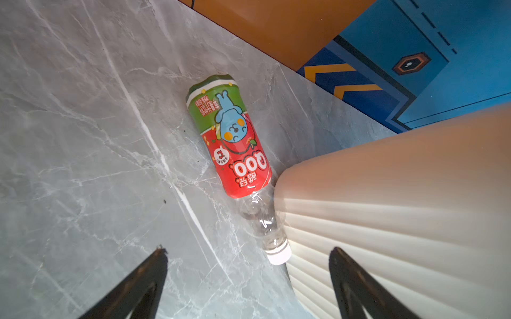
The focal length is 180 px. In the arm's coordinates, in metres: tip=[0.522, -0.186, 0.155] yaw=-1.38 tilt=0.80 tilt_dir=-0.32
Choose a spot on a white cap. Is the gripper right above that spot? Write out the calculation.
White cap: at (279, 255)
Spot straight below the gripper: (194, 226)
Error right in the image ≈ 0.089 m
Error up in the image ≈ -0.030 m
Image right, in the arm's axes = (cos(yaw), sin(yaw)) = (cos(-1.38), sin(-1.38)) = (0.190, -0.982)
Image up, in the arm's axes = (-sin(yaw), cos(yaw)) = (0.982, 0.190)
Move = error right * image right + error up * image up = 0.089 * (0.190, -0.982) + (-0.030) * (0.982, 0.190) = (-0.013, -0.093) m
New position = tip + move = (0.522, -0.186) + (-0.013, -0.093) = (0.509, -0.279) m
Distance to move = sqrt((-0.013)^2 + (-0.093)^2) = 0.094 m
Lined up (within 0.02 m)? 0.094 >= 0.02, so no
